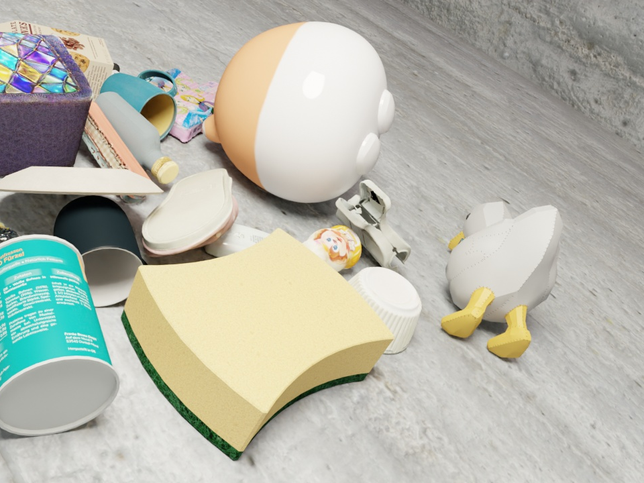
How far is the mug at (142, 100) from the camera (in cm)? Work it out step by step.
Opposite edges: (108, 76), (173, 125)
True span across the line of sight ≈ 12.5 cm
Span in pixels = √((173 - 108)² + (125 - 76)²) = 81 px
Focal length ≈ 620 px
Distance from the camera = focal length × true span / span in pixels = 620 × 12.5 / 81 = 95.7 cm
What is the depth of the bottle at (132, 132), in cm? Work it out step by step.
Opposite edges: (107, 91), (171, 183)
True span across the line of sight ≈ 15.8 cm
Span in pixels = √((171 - 107)² + (183 - 91)²) = 112 px
Distance from the camera = focal length × true span / span in pixels = 620 × 15.8 / 112 = 87.5 cm
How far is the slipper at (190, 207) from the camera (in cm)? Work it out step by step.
Opposite edges: (141, 235), (238, 206)
True span across the line of sight ≈ 12.6 cm
Span in pixels = √((238 - 141)² + (235 - 206)²) = 101 px
Distance from the camera = focal length × true span / span in pixels = 620 × 12.6 / 101 = 77.3 cm
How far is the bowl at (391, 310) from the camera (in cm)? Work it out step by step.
Opposite edges: (365, 267), (406, 348)
True span across the line of sight ≈ 11.6 cm
Span in pixels = √((406 - 365)² + (348 - 267)²) = 91 px
Distance from the camera = focal length × true span / span in pixels = 620 × 11.6 / 91 = 79.0 cm
